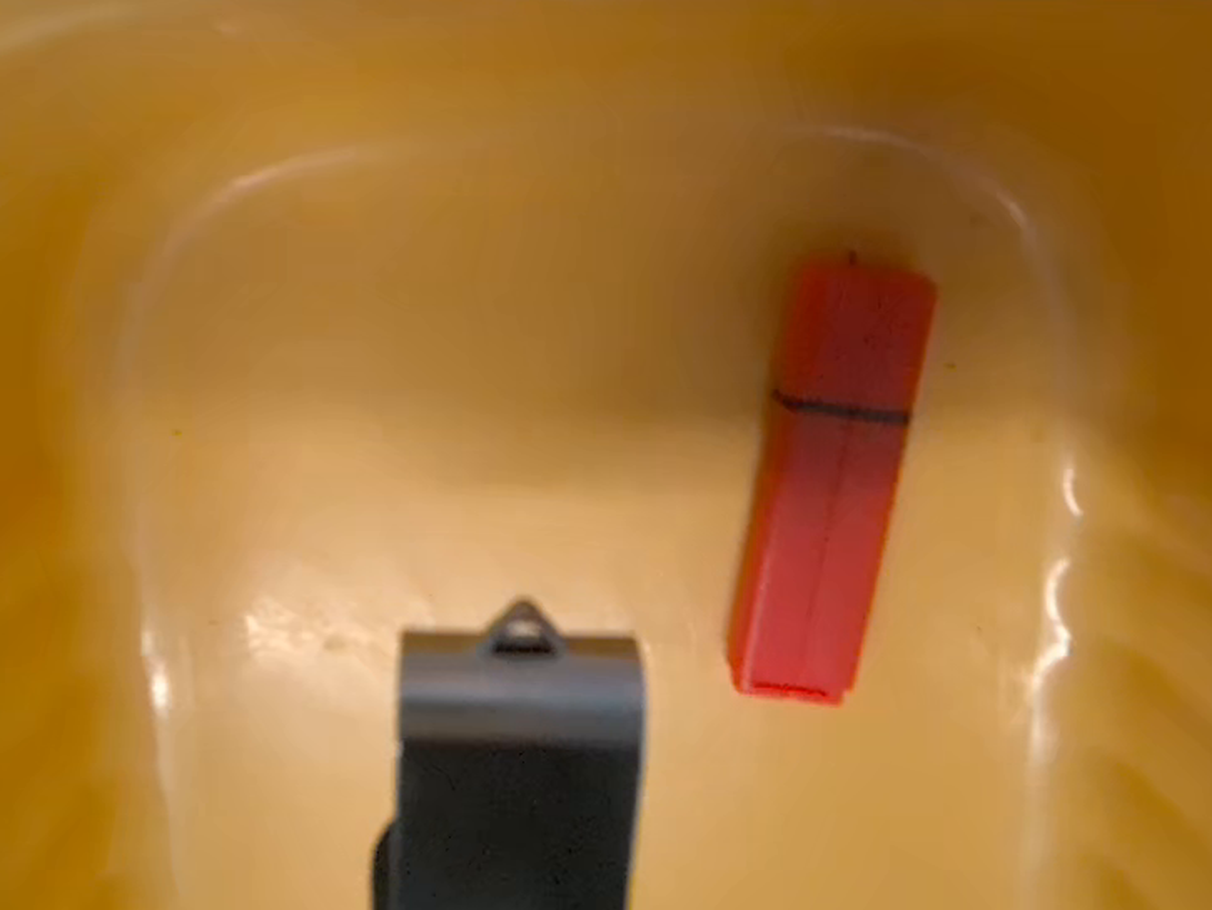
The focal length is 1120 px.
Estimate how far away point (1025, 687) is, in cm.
15.8
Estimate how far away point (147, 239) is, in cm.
14.6
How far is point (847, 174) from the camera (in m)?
0.142
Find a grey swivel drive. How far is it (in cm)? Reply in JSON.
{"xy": [515, 798], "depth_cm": 7.2}
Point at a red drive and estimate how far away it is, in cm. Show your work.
Position in the image: (837, 485)
Endpoints: (776, 696), (871, 256)
Size in the image = √((871 - 776)² + (696 - 256)²) = 450 px
True size ≈ 5.5 cm
Distance = focal length · true size / size in the image = 1120 · 5.5 / 450 = 13.7 cm
